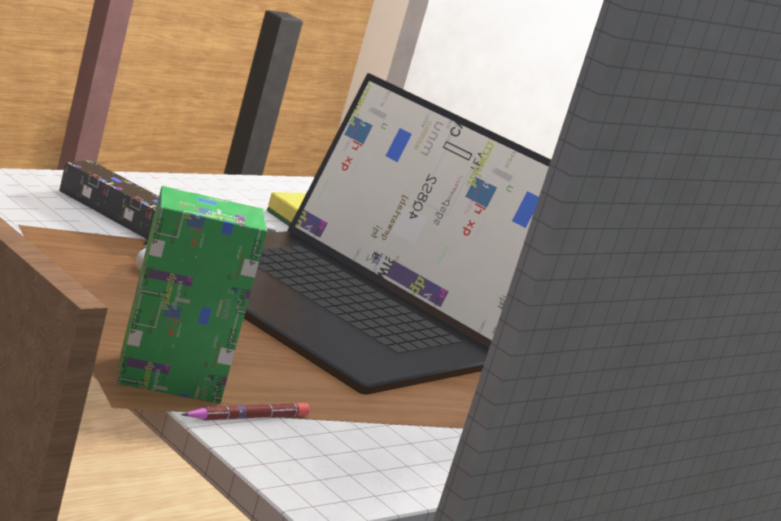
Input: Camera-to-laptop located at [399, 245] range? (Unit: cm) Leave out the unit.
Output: 177
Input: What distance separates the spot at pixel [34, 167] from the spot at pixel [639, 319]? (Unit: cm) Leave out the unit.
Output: 379
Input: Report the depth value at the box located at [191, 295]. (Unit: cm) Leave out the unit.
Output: 134
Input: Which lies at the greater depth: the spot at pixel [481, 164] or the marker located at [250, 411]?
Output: spot at pixel [481, 164]
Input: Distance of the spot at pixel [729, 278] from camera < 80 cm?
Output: No
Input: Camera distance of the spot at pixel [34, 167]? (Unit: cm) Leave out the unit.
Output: 467
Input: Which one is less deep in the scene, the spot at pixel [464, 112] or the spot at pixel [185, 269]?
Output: spot at pixel [185, 269]
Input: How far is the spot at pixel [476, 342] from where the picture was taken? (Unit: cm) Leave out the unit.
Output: 169
